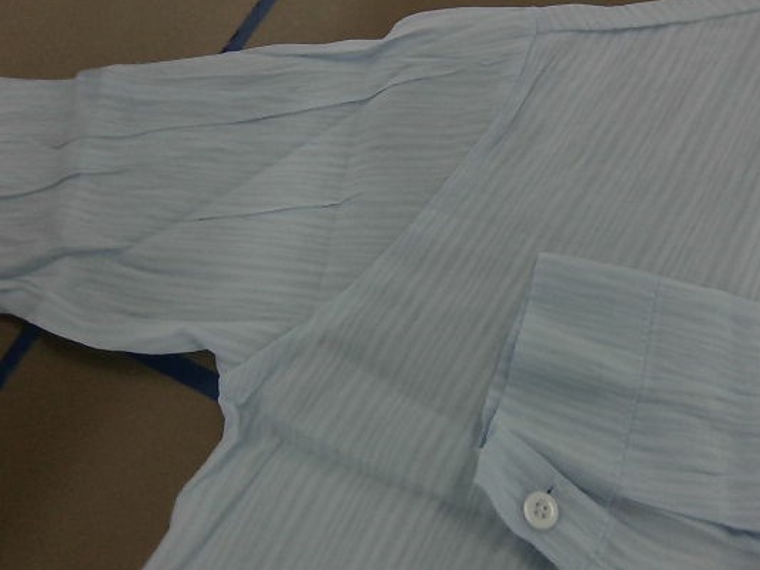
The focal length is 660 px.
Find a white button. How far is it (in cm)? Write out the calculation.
Position in the image: (539, 508)
Endpoints: (541, 492), (541, 529)
Apparent size = 529 - 492 = 37 px
Real size: about 1.2 cm
Depth = focal length * real size / apparent size = 660 * 1.2 / 37 = 21.4 cm
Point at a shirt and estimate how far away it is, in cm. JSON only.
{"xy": [515, 268], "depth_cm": 27.0}
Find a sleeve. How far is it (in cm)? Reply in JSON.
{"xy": [191, 201], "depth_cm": 30.8}
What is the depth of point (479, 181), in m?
0.29
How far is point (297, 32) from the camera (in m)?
0.34
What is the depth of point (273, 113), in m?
0.32
